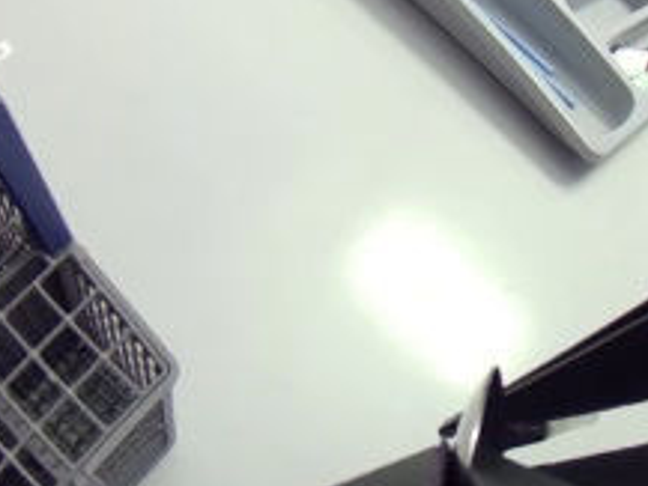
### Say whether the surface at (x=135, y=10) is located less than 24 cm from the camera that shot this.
Nope.

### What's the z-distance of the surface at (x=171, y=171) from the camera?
About 39.8 cm.

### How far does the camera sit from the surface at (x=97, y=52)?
About 42.9 cm.

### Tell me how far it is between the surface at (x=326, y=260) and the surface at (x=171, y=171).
About 10.8 cm.

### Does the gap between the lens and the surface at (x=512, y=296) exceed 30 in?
Nope.

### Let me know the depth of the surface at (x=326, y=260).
About 39.0 cm.

